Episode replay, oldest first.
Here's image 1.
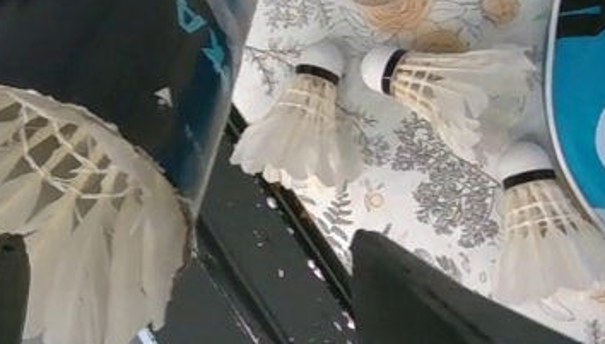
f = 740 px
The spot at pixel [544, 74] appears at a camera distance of 40cm.
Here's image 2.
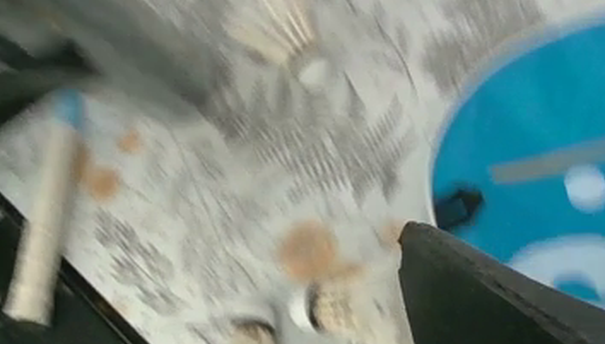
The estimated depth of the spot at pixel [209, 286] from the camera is 50cm.
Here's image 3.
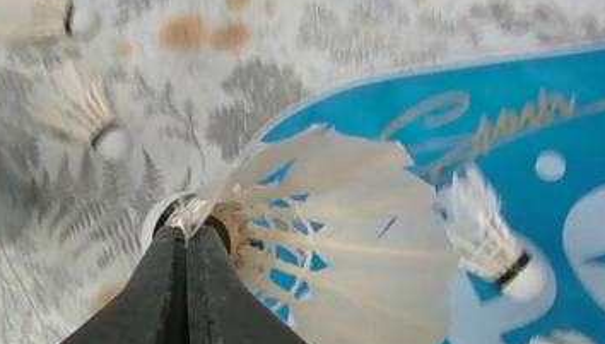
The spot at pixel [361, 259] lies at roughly 17cm from the camera.
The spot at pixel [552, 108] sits 52cm from the camera.
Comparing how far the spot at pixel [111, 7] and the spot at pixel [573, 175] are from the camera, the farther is the spot at pixel [111, 7].
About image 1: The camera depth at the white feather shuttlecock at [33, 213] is 15cm.
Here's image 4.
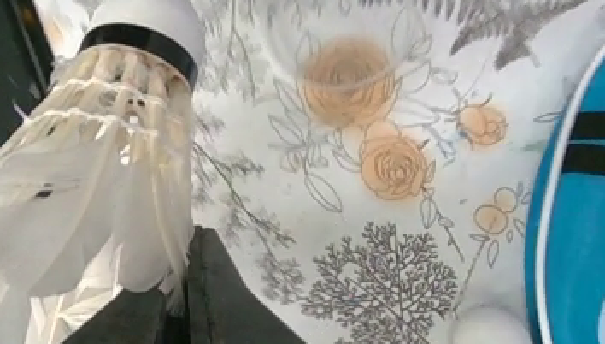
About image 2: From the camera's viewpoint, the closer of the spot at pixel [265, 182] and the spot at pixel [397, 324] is the spot at pixel [397, 324].
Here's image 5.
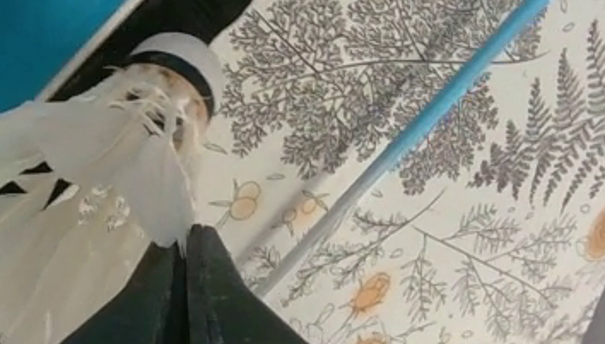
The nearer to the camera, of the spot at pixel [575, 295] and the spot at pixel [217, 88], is the spot at pixel [217, 88].
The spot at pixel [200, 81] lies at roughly 18cm from the camera.
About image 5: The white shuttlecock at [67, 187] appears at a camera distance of 15cm.
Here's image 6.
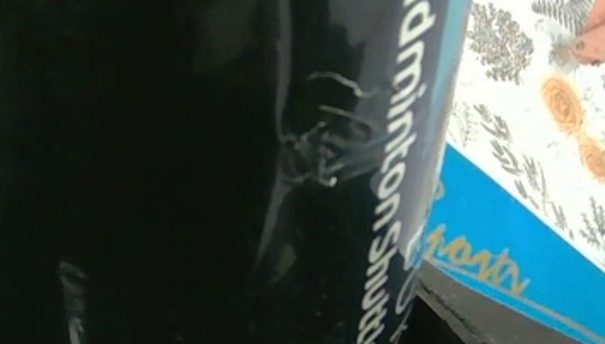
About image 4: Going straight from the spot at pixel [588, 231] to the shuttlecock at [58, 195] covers 22cm.
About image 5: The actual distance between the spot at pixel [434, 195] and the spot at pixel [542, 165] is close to 7cm.
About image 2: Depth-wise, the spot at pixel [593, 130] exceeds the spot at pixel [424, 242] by 31cm.
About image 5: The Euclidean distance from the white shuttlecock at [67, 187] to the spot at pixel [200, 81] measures 4cm.
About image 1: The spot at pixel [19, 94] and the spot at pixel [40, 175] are 3cm apart.
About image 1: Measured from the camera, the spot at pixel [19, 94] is 13cm away.
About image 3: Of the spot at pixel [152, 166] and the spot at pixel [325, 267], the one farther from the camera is the spot at pixel [152, 166].
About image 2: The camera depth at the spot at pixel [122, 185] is 55cm.
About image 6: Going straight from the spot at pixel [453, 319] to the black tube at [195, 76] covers 5cm.
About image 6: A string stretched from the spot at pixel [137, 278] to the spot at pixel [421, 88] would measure 3cm.
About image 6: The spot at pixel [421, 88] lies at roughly 7cm from the camera.
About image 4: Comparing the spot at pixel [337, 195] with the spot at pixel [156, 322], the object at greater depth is the spot at pixel [337, 195].
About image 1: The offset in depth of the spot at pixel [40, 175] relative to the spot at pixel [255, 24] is -30cm.
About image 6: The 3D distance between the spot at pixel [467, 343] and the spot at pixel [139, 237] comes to 4cm.
